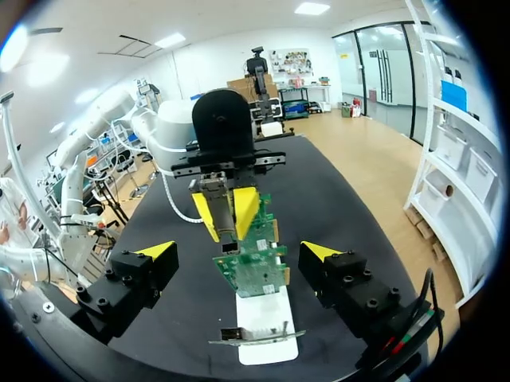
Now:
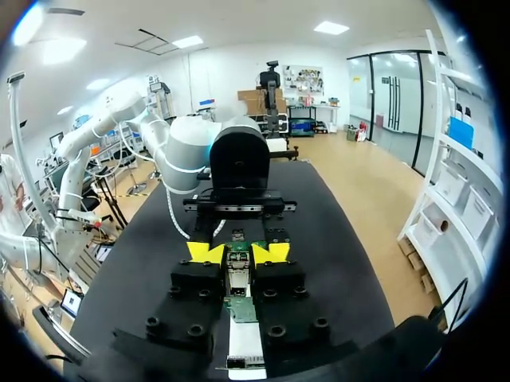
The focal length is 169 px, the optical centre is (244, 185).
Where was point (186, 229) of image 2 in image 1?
[186, 212]
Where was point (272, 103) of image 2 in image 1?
[262, 88]
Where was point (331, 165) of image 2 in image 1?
[329, 142]
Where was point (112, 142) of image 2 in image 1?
[109, 150]
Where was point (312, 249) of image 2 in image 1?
[317, 215]
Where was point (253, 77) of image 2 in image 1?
[239, 66]
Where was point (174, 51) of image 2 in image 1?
[158, 52]
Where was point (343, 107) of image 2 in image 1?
[335, 85]
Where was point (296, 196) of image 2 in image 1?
[294, 167]
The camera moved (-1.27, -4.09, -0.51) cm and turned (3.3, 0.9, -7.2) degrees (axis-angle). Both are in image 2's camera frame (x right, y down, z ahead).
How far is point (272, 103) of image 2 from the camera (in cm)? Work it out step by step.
Same point in image 1: (262, 88)
Lens distortion: too large to triangulate
Depth ≈ 202.2 cm
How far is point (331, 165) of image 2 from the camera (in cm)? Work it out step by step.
Same point in image 1: (329, 142)
Lens distortion: too large to triangulate
Depth ≈ 227.0 cm
